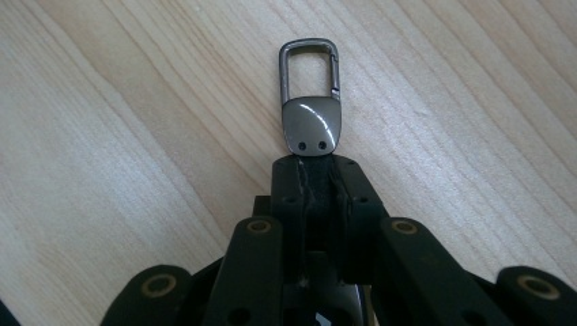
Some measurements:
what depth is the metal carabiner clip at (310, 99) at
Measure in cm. Around 9 cm
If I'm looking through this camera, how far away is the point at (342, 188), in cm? Around 8 cm
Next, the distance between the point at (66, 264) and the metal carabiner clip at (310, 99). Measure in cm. Around 11 cm
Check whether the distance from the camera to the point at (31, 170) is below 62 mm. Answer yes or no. No
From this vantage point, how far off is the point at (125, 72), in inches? Around 4 in
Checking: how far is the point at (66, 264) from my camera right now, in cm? Around 12 cm
